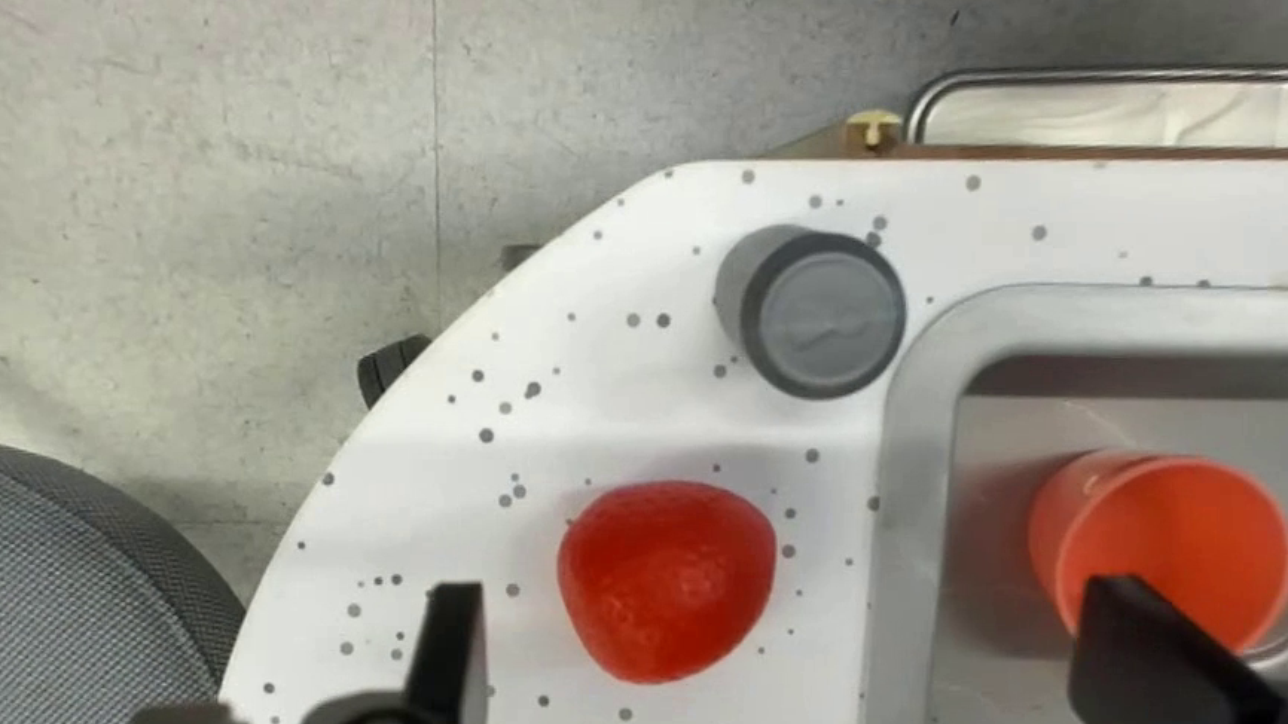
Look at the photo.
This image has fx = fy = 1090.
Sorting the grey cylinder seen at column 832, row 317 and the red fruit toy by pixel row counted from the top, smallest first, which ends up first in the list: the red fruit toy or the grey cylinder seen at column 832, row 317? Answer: the grey cylinder
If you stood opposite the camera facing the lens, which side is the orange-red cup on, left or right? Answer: left
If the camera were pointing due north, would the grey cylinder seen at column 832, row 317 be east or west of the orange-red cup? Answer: west
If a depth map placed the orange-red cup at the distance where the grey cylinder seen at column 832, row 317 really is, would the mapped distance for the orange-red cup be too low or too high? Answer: too low
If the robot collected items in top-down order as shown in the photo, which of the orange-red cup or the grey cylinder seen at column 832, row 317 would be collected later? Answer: the orange-red cup
